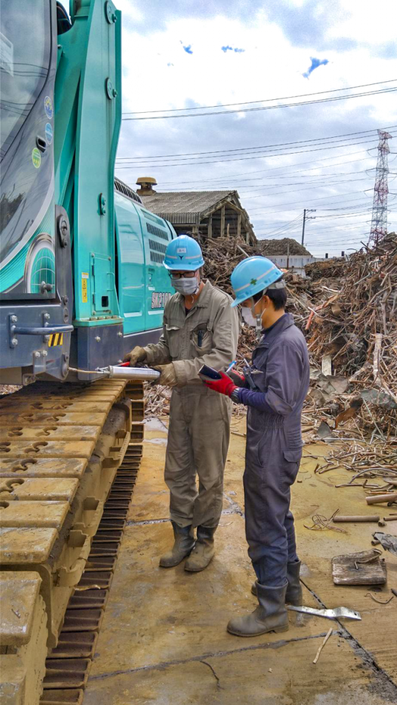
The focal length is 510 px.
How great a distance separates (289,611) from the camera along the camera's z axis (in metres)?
2.97

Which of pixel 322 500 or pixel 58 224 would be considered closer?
pixel 58 224

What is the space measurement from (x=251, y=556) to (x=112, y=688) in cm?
92

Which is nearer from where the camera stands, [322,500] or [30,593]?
[30,593]

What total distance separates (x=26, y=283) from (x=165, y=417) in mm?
5274

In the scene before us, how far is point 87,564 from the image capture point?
3.33 meters

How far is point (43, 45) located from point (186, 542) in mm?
3042

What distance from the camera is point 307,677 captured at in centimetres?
245

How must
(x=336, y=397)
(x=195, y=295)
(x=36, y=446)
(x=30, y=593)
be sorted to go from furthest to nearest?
(x=336, y=397), (x=195, y=295), (x=36, y=446), (x=30, y=593)

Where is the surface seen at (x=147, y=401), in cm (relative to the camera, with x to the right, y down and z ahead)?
(-80, 76, 804)

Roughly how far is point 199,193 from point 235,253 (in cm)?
822

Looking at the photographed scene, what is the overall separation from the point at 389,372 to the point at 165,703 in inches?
219

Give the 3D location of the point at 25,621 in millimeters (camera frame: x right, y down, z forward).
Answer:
(-462, 721, 1368)

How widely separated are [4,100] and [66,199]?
81 cm

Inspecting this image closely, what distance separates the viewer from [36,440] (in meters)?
2.37

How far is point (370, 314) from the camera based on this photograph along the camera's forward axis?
334 inches

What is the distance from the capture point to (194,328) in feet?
11.3

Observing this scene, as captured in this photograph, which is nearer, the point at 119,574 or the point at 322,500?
the point at 119,574

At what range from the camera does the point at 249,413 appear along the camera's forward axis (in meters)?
2.80

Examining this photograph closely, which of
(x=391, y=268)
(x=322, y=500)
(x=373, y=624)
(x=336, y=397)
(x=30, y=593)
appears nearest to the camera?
(x=30, y=593)

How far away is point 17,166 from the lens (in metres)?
2.18

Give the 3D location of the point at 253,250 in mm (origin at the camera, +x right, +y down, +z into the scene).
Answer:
(1555, -2884, 14500)

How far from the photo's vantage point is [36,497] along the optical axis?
1.88 meters
